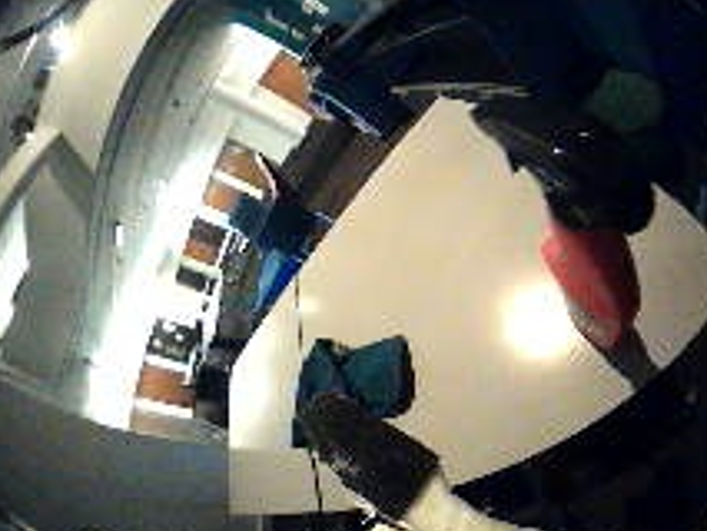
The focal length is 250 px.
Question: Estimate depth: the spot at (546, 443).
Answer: 20 cm.

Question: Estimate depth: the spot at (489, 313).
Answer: 34 cm.

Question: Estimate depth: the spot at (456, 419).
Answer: 31 cm.

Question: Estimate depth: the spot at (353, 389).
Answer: 45 cm.

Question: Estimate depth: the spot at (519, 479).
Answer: 45 cm.

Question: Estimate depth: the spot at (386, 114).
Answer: 269 cm.

